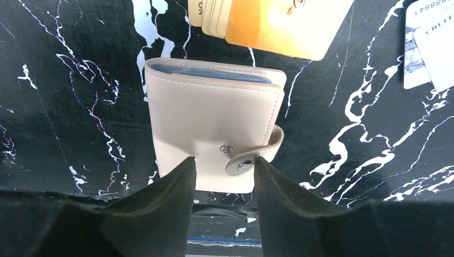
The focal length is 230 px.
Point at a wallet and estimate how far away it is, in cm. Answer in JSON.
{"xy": [214, 101], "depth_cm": 12.5}
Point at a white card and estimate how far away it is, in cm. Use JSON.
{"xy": [434, 34], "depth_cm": 11.8}
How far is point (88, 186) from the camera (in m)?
0.216
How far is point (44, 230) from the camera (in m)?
0.033
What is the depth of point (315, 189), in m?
0.230
